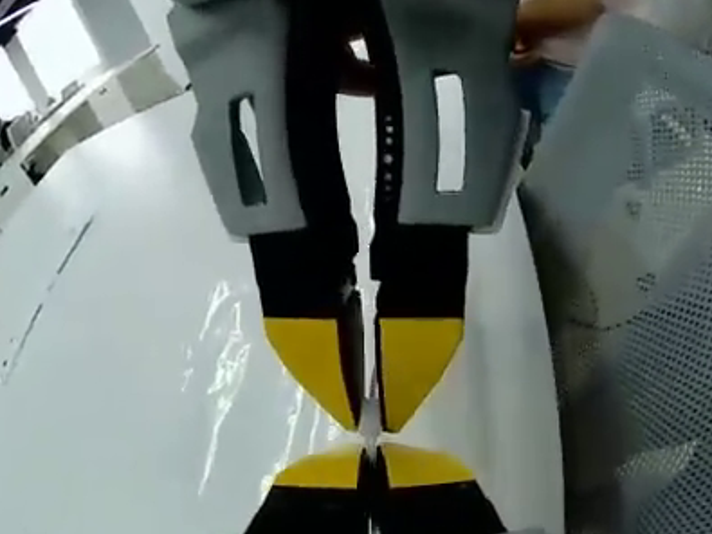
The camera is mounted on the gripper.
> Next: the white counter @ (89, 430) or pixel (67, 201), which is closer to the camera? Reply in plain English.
Comparing how far the white counter @ (89, 430) and pixel (67, 201) are from the camera, the nearer is the white counter @ (89, 430).
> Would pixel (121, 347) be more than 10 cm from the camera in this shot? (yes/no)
yes
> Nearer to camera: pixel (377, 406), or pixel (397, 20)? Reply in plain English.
Of the two, pixel (377, 406) and pixel (397, 20), the one nearest the camera is pixel (397, 20).
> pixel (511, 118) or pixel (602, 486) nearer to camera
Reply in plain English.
Pixel (511, 118) and pixel (602, 486) differ in depth, and the closer of them is pixel (511, 118).
